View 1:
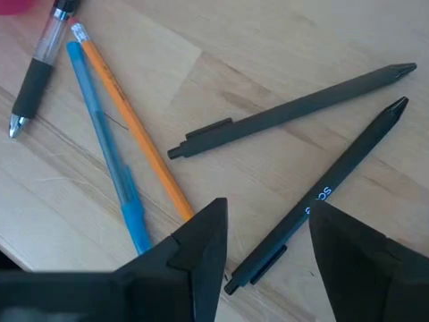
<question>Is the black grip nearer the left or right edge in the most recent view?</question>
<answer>Left</answer>
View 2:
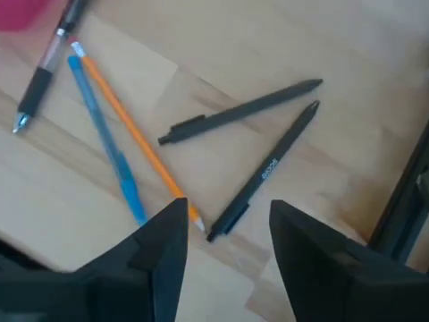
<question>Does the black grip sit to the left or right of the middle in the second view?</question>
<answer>Left</answer>
